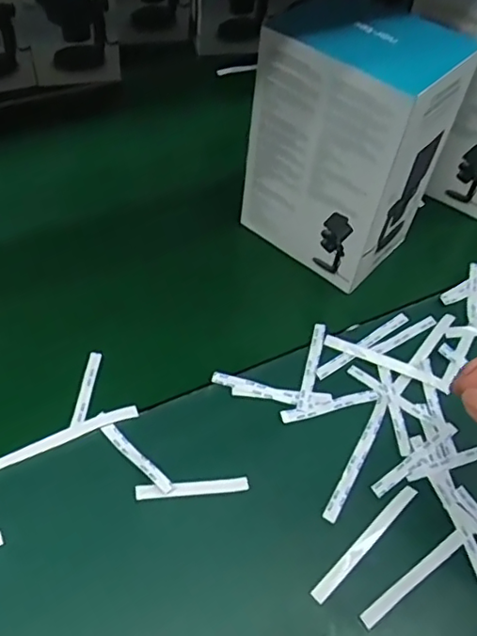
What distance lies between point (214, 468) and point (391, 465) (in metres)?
0.146

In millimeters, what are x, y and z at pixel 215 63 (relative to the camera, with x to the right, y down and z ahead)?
(-33, -378, 862)

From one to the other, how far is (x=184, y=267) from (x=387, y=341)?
10.02 inches

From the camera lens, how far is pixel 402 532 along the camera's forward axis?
1.526 ft

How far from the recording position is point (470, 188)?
0.668 metres

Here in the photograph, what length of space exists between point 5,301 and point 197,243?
0.266 metres

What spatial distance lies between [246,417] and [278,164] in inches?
9.47

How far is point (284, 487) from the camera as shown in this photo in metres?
0.479

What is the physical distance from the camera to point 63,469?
0.475 metres

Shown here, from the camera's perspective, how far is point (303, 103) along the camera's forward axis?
1.639 feet

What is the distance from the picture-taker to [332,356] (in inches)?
22.01

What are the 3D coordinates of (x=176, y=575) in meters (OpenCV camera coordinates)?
(-0.044, 0.183, 0.431)

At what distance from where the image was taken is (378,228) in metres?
0.553

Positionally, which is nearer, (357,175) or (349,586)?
(349,586)

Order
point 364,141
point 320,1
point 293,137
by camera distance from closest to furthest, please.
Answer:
point 364,141 < point 293,137 < point 320,1

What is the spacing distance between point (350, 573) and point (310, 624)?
4.6cm

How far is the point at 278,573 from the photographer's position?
44.0 centimetres

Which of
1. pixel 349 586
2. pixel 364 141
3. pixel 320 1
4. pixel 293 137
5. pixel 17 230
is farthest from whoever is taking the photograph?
pixel 320 1

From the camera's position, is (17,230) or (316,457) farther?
(17,230)

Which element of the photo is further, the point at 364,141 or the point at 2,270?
the point at 2,270

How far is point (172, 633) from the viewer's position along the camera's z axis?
0.411 m

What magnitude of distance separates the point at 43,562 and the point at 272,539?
0.168 m

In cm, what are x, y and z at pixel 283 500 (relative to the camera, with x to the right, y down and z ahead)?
(3.5, 14.3, 47.3)
